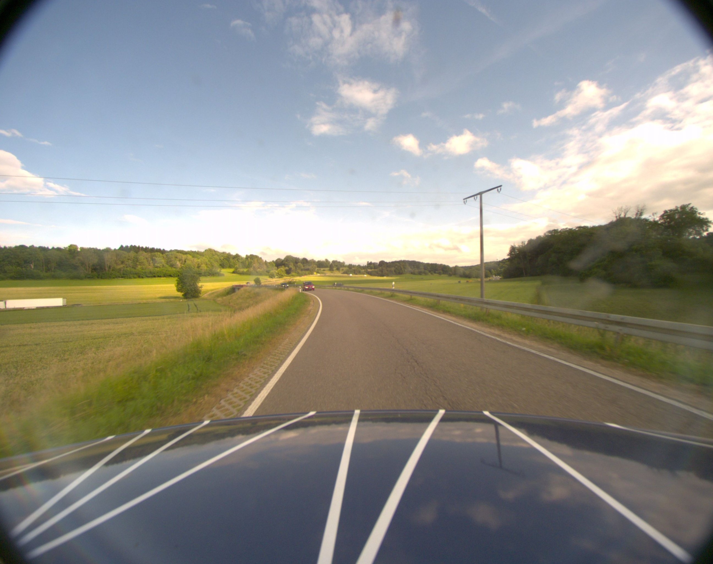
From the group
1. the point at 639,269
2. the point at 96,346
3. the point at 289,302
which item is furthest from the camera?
the point at 639,269

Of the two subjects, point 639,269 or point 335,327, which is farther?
point 639,269

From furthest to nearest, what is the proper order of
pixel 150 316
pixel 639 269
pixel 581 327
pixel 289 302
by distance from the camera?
pixel 639 269 → pixel 150 316 → pixel 289 302 → pixel 581 327

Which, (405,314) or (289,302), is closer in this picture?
(405,314)

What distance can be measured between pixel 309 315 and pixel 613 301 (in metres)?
67.5

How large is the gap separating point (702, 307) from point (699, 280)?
62.0m

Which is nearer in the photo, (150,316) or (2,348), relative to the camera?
(2,348)

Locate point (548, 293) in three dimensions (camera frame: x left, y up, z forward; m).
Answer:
(-59.56, -2.62, 78.35)

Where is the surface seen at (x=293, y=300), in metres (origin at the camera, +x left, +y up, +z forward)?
(6.25, -1.57, 24.44)

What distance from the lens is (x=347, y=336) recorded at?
776 centimetres

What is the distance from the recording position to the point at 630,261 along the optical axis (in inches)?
3082

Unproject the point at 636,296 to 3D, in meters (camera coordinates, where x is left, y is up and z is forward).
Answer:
(-63.58, -2.70, 57.18)

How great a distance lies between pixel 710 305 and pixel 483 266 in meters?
42.8

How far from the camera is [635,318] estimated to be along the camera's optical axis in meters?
34.7

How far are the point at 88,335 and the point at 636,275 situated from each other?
124 meters

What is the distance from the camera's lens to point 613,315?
124 feet

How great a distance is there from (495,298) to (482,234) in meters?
36.2

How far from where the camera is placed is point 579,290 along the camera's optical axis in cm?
7748

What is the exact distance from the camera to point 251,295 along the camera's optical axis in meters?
78.5

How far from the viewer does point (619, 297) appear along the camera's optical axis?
2274 inches

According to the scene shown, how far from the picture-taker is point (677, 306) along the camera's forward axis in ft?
137

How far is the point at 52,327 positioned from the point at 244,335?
171 ft

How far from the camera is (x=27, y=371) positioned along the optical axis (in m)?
15.7
